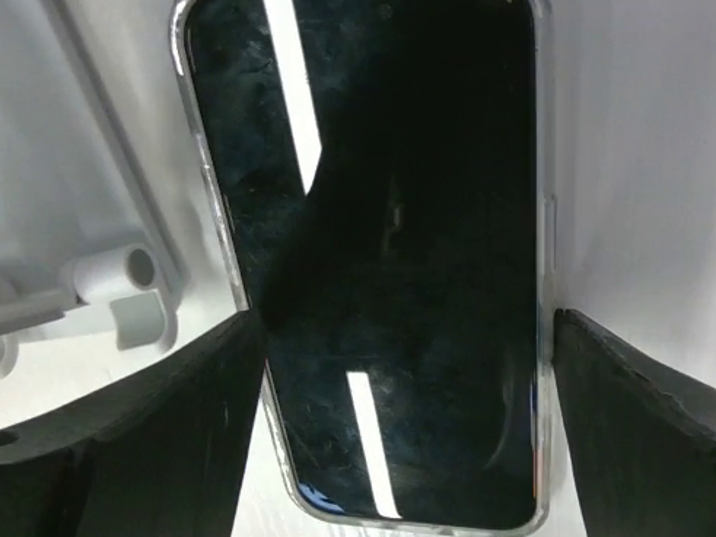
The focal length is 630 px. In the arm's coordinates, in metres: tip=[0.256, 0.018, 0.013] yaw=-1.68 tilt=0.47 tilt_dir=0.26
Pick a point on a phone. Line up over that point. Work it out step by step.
Phone: pixel (382, 193)
Spot straight below the gripper: (405, 323)
Error right in the picture ~ -0.004 m
Error up in the picture ~ 0.034 m
Picture right, in the arm's axes = (cos(yaw), sin(yaw)) = (cos(-1.68), sin(-1.68)) = (-0.109, -0.994)
Picture up, in the arm's axes = (-sin(yaw), cos(yaw)) = (0.994, -0.109)
Move = error right * picture right + error up * picture up = -0.004 * (-0.109, -0.994) + 0.034 * (0.994, -0.109) = (0.034, 0.000) m
Goal = tip + move = (0.256, 0.018) + (0.034, 0.000) = (0.290, 0.018) m
Length of the move = sqrt(0.034**2 + 0.000**2) = 0.034 m
Lined up before moving (within 0.02 m)? 0.034 >= 0.02, so no
